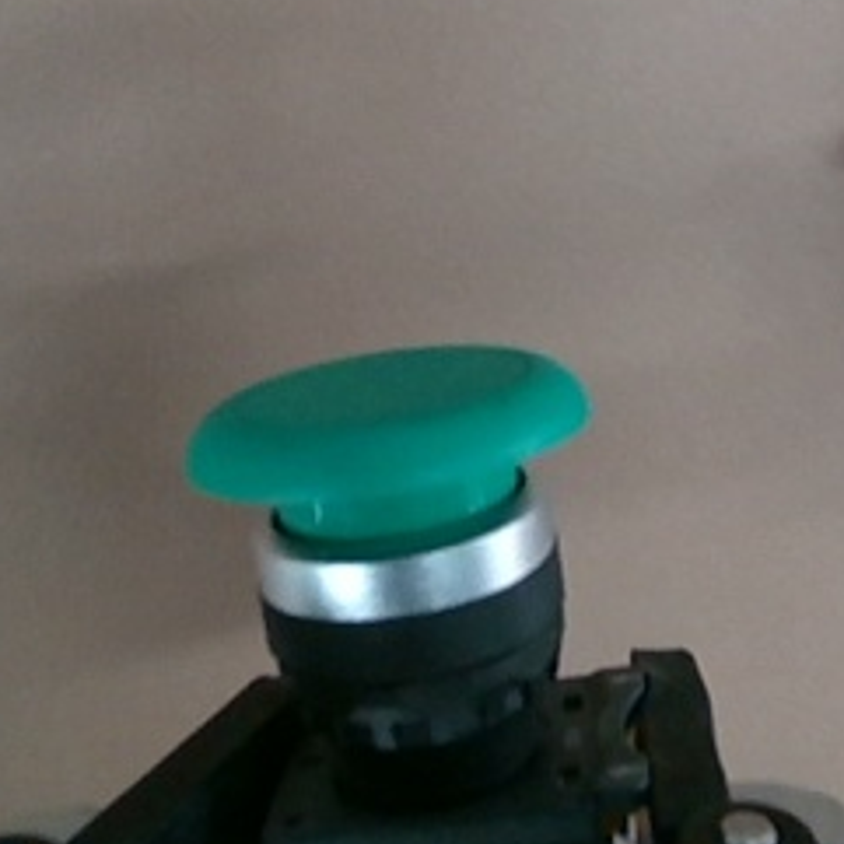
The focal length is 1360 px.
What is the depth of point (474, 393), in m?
0.131
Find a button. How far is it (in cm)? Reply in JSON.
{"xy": [386, 436], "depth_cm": 12.4}
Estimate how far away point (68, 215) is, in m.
0.255
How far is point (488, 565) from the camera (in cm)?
12.3
